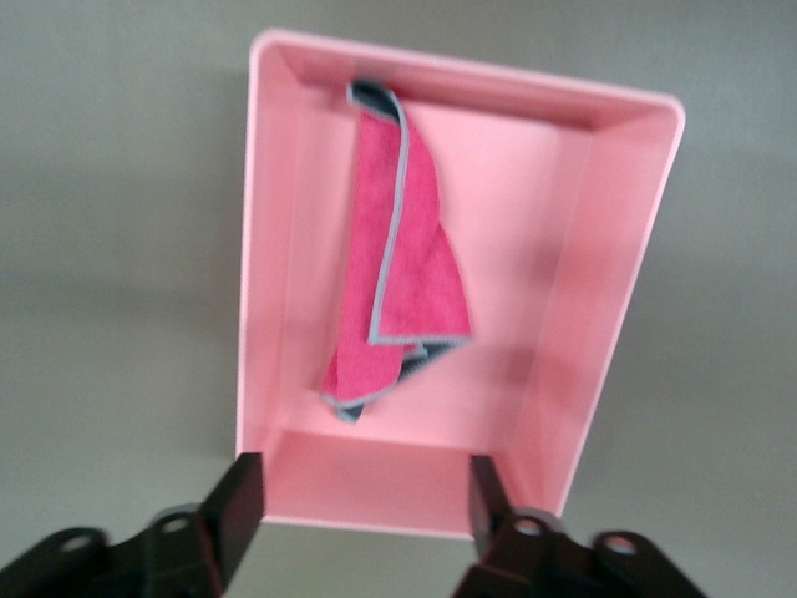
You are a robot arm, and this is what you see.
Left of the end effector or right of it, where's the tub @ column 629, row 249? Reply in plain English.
Confirmed: right.
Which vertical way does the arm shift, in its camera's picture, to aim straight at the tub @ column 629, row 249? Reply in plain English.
Go up.
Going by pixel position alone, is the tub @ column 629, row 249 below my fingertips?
No.
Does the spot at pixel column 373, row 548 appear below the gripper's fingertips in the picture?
Yes.
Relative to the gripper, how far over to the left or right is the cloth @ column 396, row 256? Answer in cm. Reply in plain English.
For the cloth @ column 396, row 256: 0.9 cm to the right.
